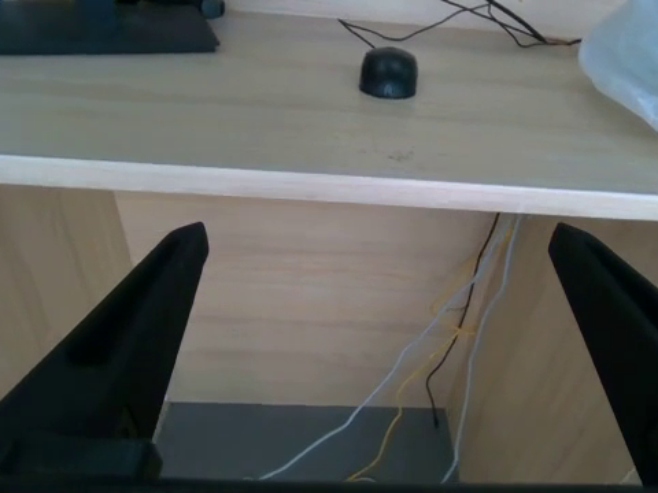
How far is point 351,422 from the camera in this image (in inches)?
41.60

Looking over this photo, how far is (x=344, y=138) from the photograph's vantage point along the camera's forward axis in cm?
30.4

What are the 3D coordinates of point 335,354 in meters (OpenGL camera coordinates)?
(0.015, -0.245, -1.011)

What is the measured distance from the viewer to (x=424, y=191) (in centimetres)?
26.2

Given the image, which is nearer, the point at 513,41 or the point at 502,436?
the point at 513,41

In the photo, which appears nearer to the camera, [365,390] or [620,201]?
[620,201]

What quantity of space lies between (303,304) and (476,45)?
574 mm

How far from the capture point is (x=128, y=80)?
0.381 meters

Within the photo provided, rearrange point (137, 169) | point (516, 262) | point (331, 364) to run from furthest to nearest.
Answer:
point (331, 364) > point (516, 262) > point (137, 169)

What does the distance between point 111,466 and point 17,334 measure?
0.595 meters

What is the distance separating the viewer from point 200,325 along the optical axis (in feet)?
3.131

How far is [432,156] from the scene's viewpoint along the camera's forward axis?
288mm

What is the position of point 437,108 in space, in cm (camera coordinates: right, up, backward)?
(8.9, 11.2, -36.2)

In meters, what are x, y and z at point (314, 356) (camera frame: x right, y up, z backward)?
(-0.032, -0.253, -1.018)

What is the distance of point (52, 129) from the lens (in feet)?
0.960

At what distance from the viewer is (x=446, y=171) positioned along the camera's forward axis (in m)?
0.271

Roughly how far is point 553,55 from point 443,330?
1.921ft

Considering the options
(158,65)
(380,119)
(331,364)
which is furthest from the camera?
(331,364)

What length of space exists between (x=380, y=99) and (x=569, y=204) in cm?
17.9

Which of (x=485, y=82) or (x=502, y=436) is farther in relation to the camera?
(x=502, y=436)

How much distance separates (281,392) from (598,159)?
95.6 centimetres

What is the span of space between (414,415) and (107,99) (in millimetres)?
969

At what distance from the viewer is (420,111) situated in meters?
0.355
